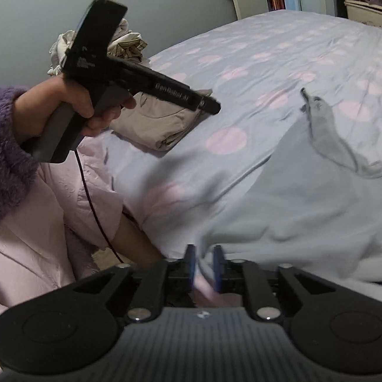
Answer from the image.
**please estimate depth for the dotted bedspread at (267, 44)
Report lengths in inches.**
25.0 in

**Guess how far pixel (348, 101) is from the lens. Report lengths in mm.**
347 mm

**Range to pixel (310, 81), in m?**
0.419 m

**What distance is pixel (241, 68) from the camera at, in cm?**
53.4 cm

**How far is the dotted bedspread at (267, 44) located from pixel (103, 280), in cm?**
85.3 cm

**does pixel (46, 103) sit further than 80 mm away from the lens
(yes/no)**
yes

